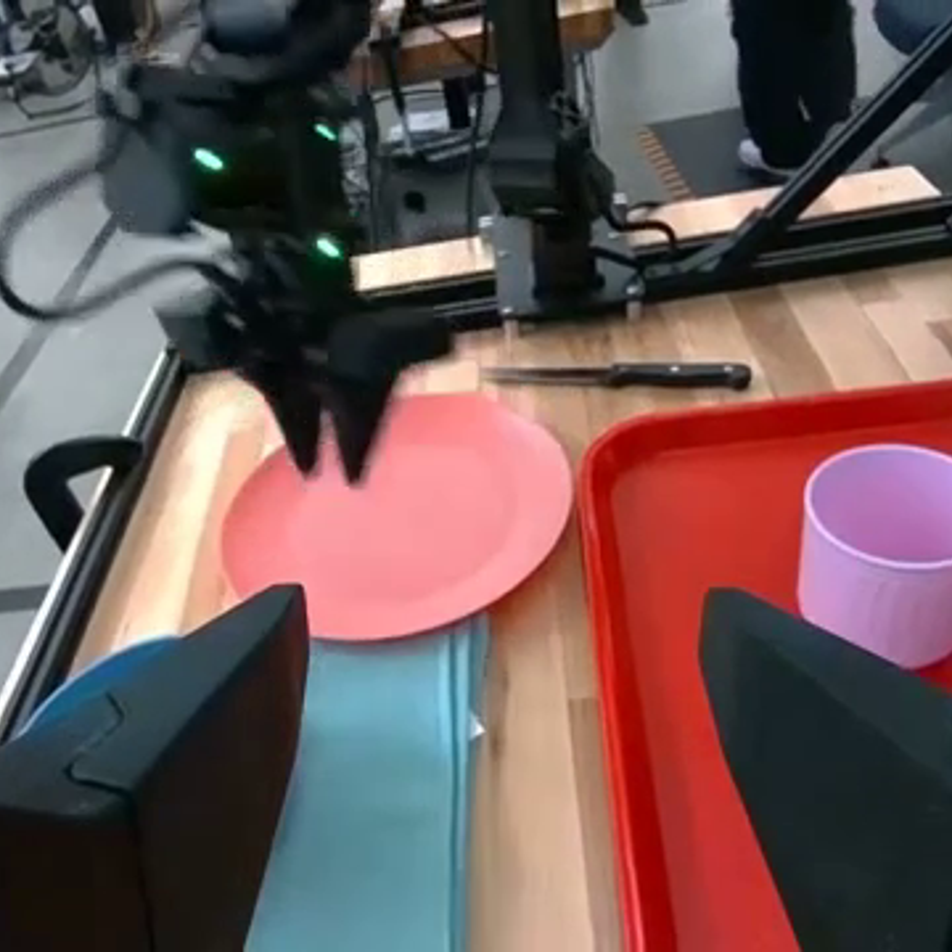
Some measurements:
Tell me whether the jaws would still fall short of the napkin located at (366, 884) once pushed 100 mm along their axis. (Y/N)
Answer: Y
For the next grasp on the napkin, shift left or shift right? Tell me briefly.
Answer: Left, as far as I can tell.
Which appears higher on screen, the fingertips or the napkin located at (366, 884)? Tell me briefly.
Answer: The fingertips are higher in the shot.
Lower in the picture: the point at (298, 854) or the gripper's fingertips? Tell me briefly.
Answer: In the picture, the point at (298, 854) appears lower than the gripper's fingertips.
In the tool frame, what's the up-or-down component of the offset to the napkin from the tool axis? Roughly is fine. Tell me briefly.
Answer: 272 mm down in the tool frame.
